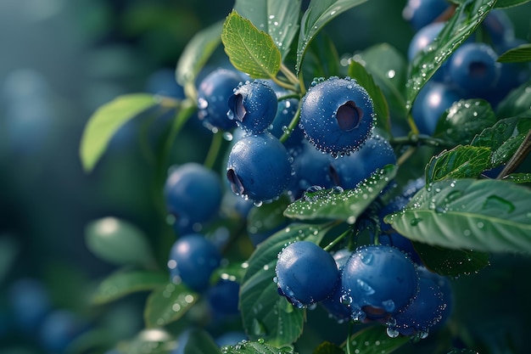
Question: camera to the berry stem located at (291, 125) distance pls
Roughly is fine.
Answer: Around 19 cm.

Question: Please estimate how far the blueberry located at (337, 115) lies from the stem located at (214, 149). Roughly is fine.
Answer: Around 8 cm.

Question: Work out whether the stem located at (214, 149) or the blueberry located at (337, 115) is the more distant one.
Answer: The stem.

